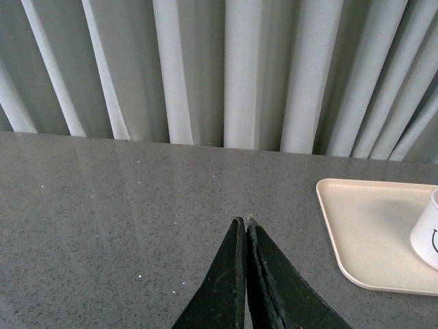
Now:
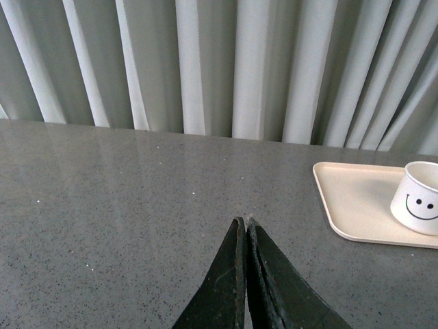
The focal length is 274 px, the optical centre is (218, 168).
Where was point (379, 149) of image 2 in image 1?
[391, 159]
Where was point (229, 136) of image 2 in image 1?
[220, 145]
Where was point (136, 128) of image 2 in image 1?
[116, 138]
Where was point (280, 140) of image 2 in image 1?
[278, 149]
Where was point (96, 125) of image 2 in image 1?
[72, 134]
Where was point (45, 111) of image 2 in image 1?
[12, 119]
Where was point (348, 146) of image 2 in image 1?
[356, 155]
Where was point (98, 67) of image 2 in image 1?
[68, 70]
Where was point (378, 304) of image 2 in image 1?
out of view
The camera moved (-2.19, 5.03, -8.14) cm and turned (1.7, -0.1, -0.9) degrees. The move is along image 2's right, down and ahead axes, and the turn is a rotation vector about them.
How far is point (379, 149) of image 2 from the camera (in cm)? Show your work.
Match in image 1: (391, 159)
Lens distortion: small
With the camera's turn undone = (391, 159) rotated by (-1.7, 0.1, 0.9) degrees = (392, 170)
Disparity in y = 170 - 149 = 21 px
Pixels from centre = 170 - 168 = 2 px
Depth = (focal length × move down - pixels from centre × move ahead) / disparity = (274 × 5.03 - 2 × (-8.14)) / 21 = (1378.22 - (-16.28)) / 21 = 1394.5 / 21 = 66.4 cm
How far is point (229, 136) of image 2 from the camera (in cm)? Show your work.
Match in image 1: (220, 145)
Lens distortion: small
With the camera's turn undone = (220, 145) rotated by (-1.7, 0.1, 0.9) degrees = (221, 153)
Disparity in y = 153 - 136 = 17 px
Pixels from centre = 153 - 168 = -15 px
Depth = (focal length × move down - pixels from centre × move ahead) / disparity = (274 × 5.03 - (-15) × (-8.14)) / 17 = (1378.22 - 122.1) / 17 = 1256.12 / 17 = 73.9 cm
